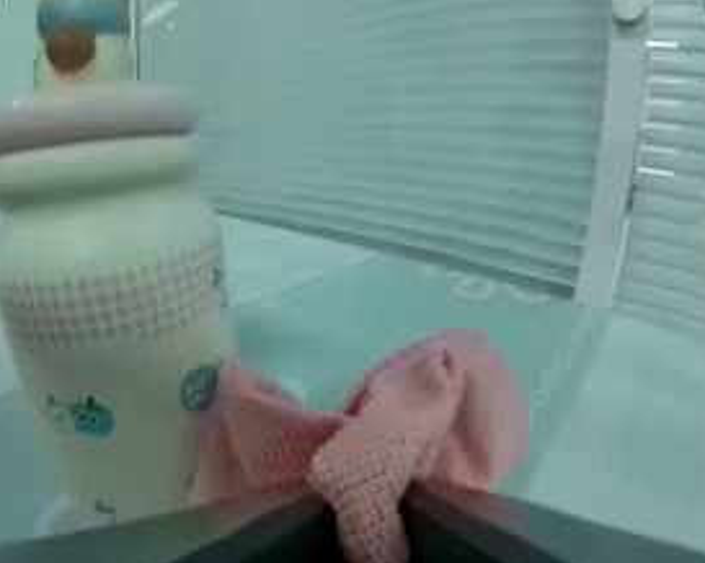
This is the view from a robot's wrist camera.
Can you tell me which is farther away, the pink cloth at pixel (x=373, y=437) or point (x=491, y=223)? point (x=491, y=223)
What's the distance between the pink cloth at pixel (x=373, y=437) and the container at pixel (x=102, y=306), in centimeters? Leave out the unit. 7.5
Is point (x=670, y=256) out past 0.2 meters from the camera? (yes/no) yes
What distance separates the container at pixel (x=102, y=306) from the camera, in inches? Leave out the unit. 3.4
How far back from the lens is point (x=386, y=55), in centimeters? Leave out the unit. 45.9
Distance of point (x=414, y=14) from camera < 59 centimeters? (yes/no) yes
